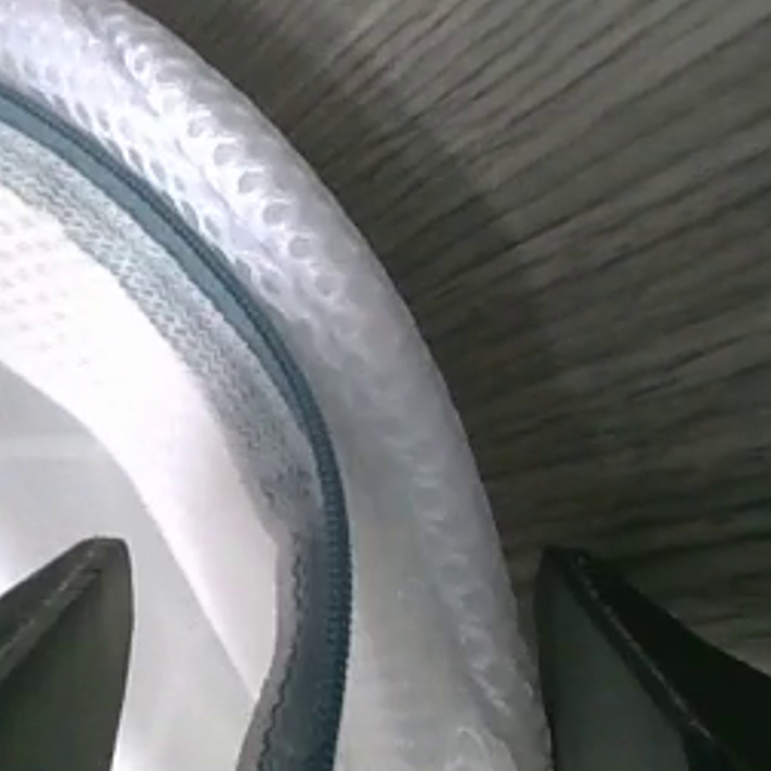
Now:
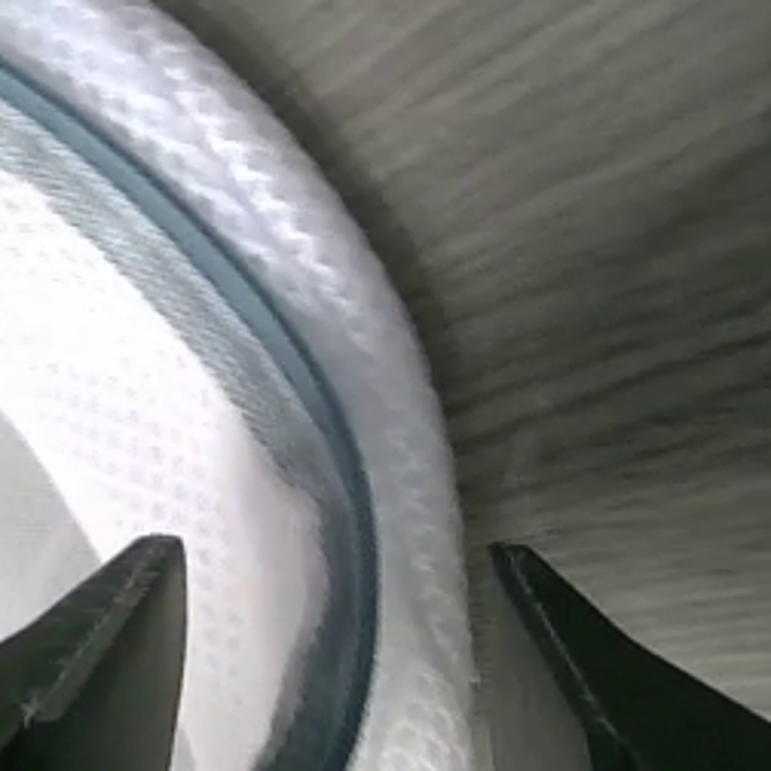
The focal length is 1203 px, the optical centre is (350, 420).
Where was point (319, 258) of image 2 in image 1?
moved
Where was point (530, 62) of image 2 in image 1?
[553, 250]
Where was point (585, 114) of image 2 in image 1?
[606, 304]
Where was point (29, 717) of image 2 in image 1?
on the gripper
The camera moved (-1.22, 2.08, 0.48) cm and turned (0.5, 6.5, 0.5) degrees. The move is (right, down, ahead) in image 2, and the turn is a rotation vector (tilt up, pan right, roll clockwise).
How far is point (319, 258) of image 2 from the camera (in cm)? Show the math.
Match in image 1: it moved, so can't triangulate
Depth by eye ~ 13.7 cm
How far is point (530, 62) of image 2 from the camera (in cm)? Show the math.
Match in image 1: (553, 250)
Lens distortion: small
Corrected for the turn = (553, 250) rotated by (-0.5, -6.5, -0.5) degrees = (413, 262)
Disparity in y = 262 - 62 = 200 px
Pixels from centre = 262 - 420 = -158 px
Depth = (focal length * move down - pixels from centre * move ahead) / disparity = (1203 * 2.08 - (-158) * 0.48) / 200 = (2502.24 - (-75.84)) / 200 = 2578.08 / 200 = 12.9 cm
